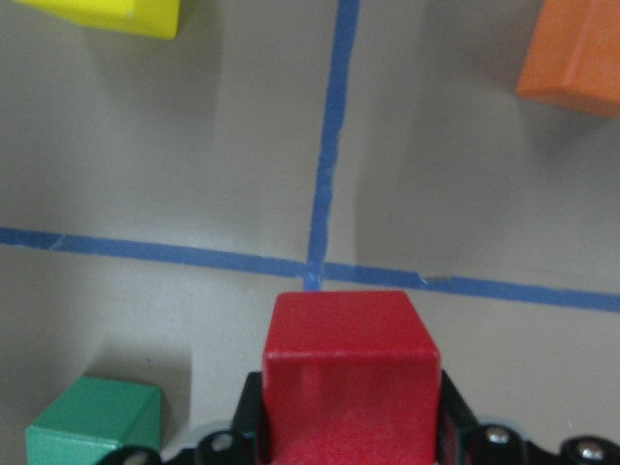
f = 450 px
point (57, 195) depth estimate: 234 mm
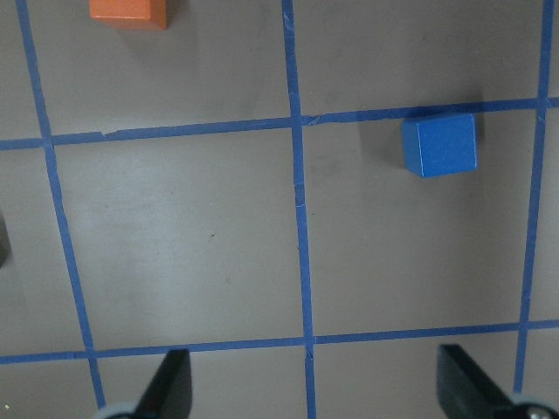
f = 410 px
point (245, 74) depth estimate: 381 mm
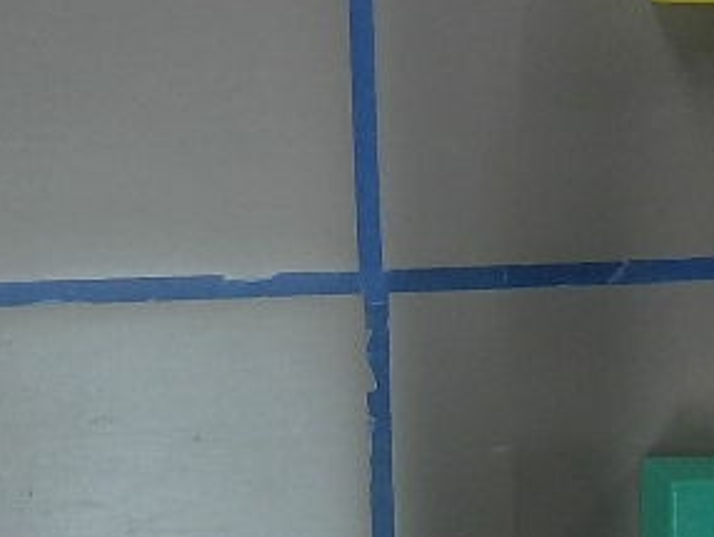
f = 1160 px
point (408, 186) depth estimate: 488 mm
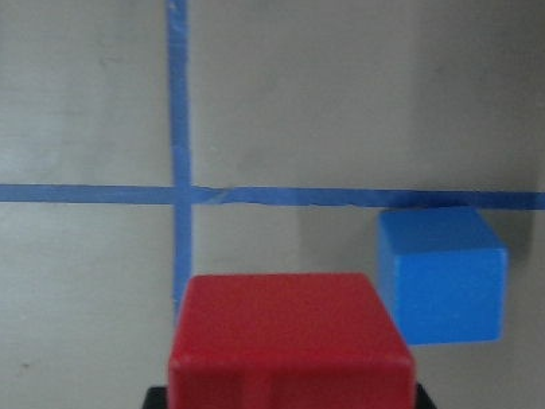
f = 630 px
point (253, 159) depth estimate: 313 mm
